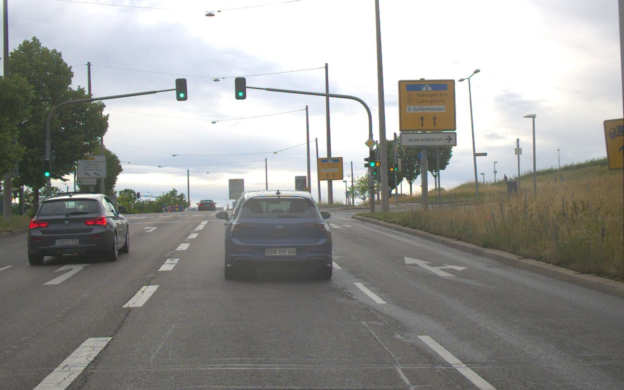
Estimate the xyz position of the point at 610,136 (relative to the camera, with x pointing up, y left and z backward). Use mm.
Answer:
(967, -5416, -20068)

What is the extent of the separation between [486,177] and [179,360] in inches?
2553

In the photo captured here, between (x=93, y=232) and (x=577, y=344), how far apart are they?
12879 millimetres

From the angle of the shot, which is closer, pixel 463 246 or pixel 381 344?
pixel 381 344

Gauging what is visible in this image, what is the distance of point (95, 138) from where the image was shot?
60.7 metres

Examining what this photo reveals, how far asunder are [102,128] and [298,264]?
45.4 meters

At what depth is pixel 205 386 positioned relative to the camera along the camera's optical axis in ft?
27.8

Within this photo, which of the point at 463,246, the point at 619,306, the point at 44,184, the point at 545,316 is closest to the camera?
the point at 545,316

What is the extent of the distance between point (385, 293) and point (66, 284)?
17.6 ft

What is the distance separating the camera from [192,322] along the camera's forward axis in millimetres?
12445

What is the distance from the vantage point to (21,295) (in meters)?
16.4

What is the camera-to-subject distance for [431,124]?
128 ft

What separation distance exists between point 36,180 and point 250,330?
50.1 m

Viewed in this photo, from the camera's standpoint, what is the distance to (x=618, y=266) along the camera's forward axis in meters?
16.7

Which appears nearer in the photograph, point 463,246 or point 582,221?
point 582,221

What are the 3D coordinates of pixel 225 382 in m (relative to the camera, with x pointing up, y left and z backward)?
(-1.48, 0.66, -8.68)

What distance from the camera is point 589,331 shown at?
1149 centimetres

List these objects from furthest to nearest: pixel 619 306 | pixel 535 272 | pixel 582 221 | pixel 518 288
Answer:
pixel 582 221, pixel 535 272, pixel 518 288, pixel 619 306

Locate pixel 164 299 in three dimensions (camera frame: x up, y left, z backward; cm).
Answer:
(-145, 196, -1501)

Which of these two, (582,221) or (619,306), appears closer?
(619,306)

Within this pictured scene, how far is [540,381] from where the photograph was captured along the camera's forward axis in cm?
877

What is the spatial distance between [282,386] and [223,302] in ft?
19.9

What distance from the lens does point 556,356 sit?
9.99m
